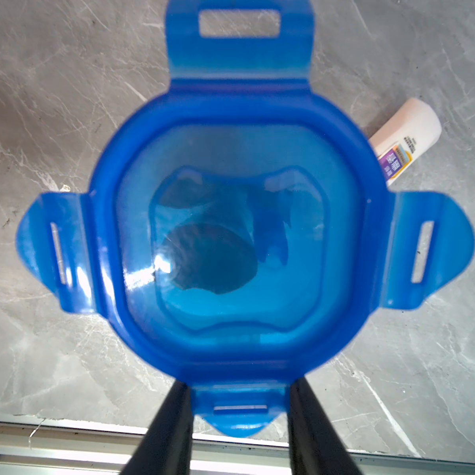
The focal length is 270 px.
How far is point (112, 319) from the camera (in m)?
0.08
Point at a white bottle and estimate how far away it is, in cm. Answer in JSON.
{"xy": [411, 131], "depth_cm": 19.4}
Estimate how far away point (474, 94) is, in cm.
22.1
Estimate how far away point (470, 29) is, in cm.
21.3
